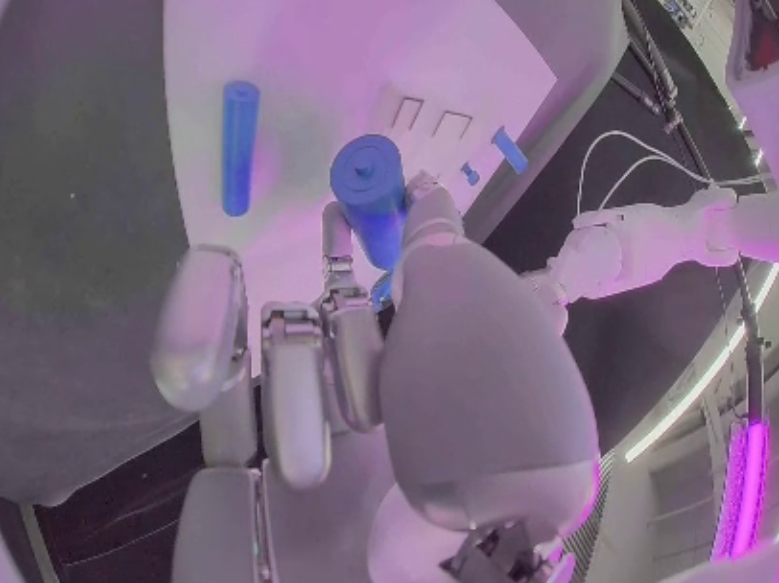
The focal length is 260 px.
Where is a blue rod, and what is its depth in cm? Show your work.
Position in the image: (238, 146)
Opposite edges: (238, 216), (242, 81)
Size in the image = √((242 - 238)² + (216 - 81)²) = 135 px
Actual size ≈ 4.9 cm
Depth = focal length · actual size / size in the image = 260 · 4.9 / 135 = 9.4 cm
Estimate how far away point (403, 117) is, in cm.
14.4
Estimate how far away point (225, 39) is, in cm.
6.6
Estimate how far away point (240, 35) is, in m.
0.069
